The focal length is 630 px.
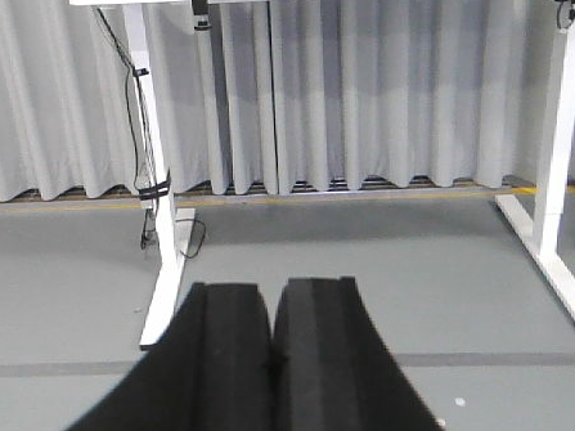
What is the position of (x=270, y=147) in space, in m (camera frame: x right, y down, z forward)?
(-0.055, -0.224, 2.065)

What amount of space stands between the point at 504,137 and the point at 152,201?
3.921ft

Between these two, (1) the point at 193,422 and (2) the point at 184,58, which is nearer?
(1) the point at 193,422

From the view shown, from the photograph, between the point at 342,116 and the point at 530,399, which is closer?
the point at 530,399

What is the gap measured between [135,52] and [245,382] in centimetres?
147.0

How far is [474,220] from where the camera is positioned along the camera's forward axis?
200.0 cm

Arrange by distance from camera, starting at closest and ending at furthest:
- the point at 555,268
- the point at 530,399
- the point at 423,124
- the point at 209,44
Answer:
1. the point at 530,399
2. the point at 555,268
3. the point at 209,44
4. the point at 423,124

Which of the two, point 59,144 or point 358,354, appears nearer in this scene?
point 358,354

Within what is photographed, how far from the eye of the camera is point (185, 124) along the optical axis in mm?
2072

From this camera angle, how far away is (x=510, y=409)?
4.357 feet

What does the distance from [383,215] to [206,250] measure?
0.578m

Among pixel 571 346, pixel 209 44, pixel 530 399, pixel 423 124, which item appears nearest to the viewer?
pixel 530 399

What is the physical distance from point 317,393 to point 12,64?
83.73 inches

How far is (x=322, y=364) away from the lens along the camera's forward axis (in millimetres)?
98

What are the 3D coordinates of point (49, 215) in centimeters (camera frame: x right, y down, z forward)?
(-80.6, 0.0, 213.5)

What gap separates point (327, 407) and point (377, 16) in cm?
194.7

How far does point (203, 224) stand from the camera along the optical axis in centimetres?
204.1

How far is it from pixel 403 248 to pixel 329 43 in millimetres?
669

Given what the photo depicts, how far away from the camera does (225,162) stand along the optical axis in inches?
83.28

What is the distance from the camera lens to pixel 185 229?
198.8 cm

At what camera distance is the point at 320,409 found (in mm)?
89

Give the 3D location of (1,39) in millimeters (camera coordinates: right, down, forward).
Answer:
(-892, -550, 1926)

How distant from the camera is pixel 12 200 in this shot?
7.221 feet
